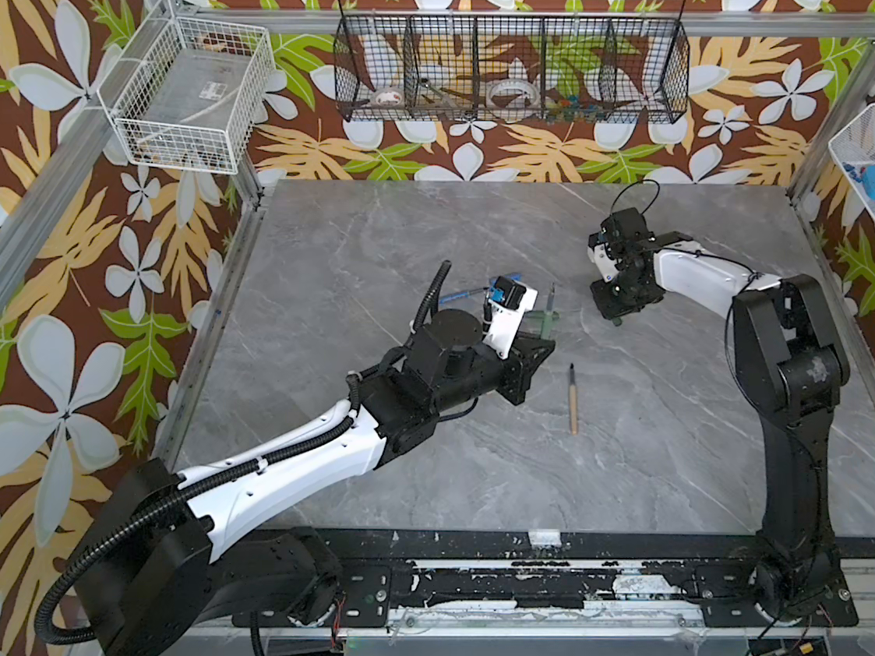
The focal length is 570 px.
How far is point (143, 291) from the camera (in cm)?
89.3
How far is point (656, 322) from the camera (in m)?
1.026
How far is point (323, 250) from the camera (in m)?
1.132
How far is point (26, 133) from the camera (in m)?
0.661
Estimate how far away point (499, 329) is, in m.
0.684
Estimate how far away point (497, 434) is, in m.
0.900
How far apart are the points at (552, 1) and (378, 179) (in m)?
0.536
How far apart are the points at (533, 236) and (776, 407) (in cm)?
63.6
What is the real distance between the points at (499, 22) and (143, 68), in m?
0.541
